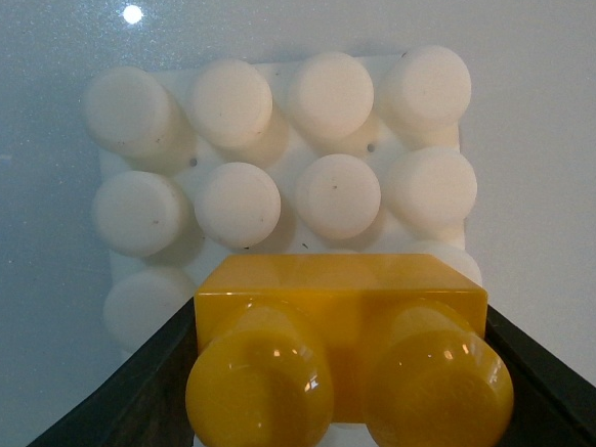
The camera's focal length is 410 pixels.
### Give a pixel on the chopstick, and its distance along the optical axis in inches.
I don't see a chopstick.

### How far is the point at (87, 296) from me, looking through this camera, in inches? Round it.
The point at (87, 296) lies at roughly 6 inches from the camera.

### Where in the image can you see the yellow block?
(338, 303)

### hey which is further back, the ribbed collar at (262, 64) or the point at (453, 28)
I can't find the ribbed collar in this picture.

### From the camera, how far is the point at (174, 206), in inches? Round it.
Measured from the camera, the point at (174, 206) is 5 inches away.

